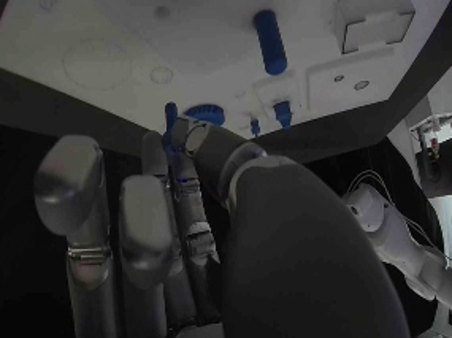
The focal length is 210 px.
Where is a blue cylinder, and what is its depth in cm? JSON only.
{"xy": [265, 23], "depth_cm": 13.1}
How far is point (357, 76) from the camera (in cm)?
23.9
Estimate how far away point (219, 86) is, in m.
0.23
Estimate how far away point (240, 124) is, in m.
0.34
